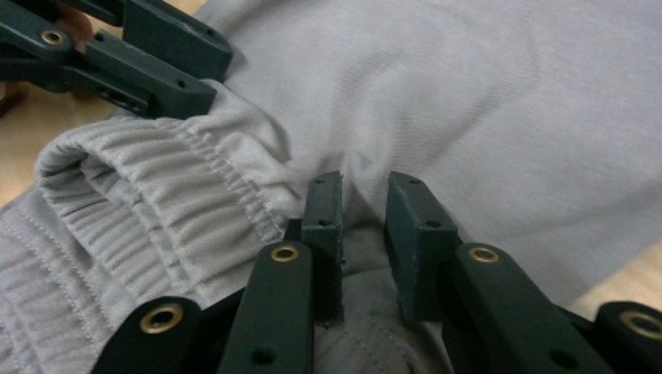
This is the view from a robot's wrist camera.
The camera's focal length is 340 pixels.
Input: closest to cam between the surface at x=289, y=108 and the surface at x=309, y=226?
Output: surface at x=309, y=226
Input: Is the surface at x=402, y=67 further away from the camera than the surface at x=294, y=186? (Y/N)
Output: Y
Input: Is the camera closer to the surface at x=292, y=142 than to the surface at x=400, y=357? (Y/N)
Output: N
Input: Where along the depth axis is the surface at x=545, y=41, counting from the camera in cm?
Output: 12.9
Input: How long would a straight line from the surface at x=292, y=142 to the surface at x=289, y=108 be in cm?
Output: 1.8
Input: Length of the straight line joining the surface at x=545, y=41 and the surface at x=309, y=226 in cm?
Output: 12.2
Input: Give the 3D distance separating the surface at x=402, y=67 and the surface at x=294, y=186. I need it in cm.
Output: 6.2
